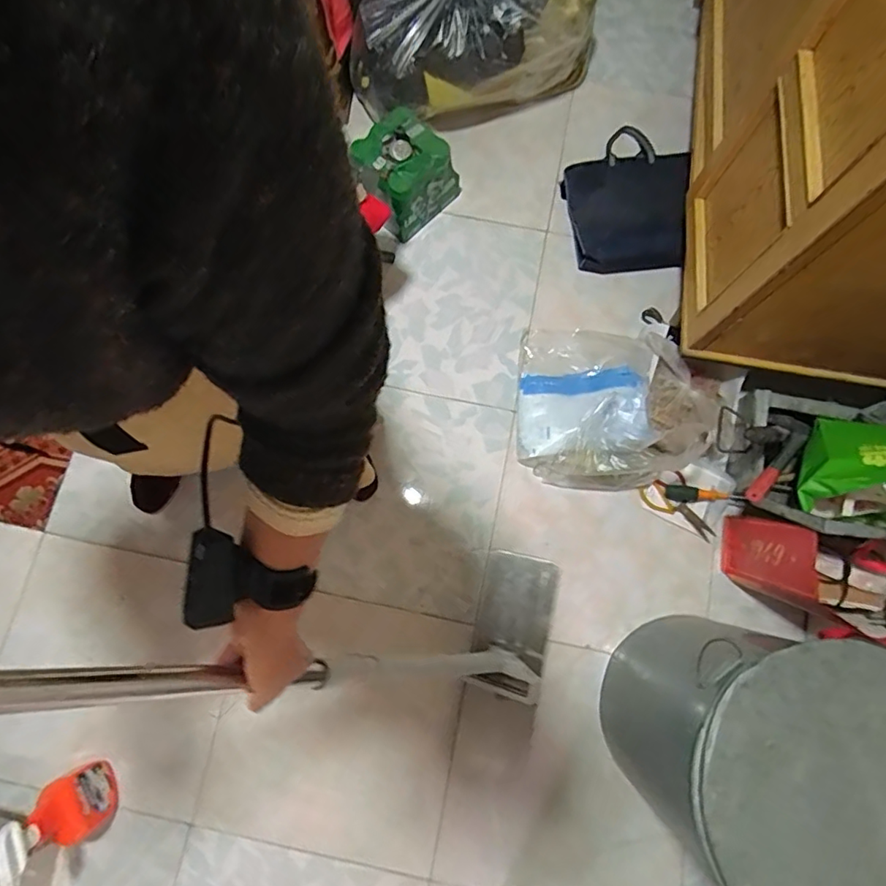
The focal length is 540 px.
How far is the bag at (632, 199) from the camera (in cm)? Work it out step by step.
Opposite edges: (623, 126), (623, 273)
Real span across the line of sight ≈ 37.3 cm
Apparent span = 273 - 126 = 147 px
Distance from the camera = focal length × real span / apparent span = 540 × 37.3 / 147 = 137.0 cm
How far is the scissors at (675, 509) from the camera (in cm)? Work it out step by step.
Opposite edges: (670, 472), (707, 543)
Real span across the line of sight ≈ 18.1 cm
Apparent span = √((707 - 670)² + (543 - 472)²) = 80 px
Distance from the camera = focal length × real span / apparent span = 540 × 18.1 / 80 = 122.2 cm
